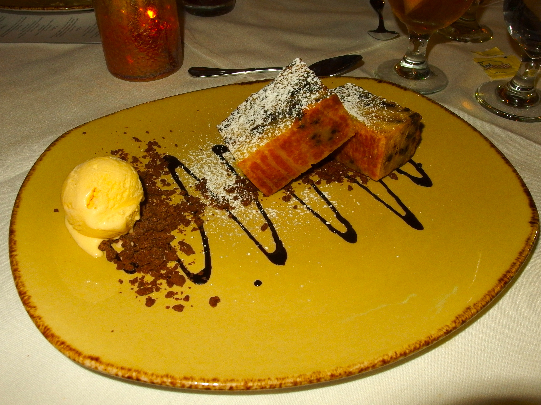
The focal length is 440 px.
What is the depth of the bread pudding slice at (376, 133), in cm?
34.2
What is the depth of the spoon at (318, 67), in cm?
41.4
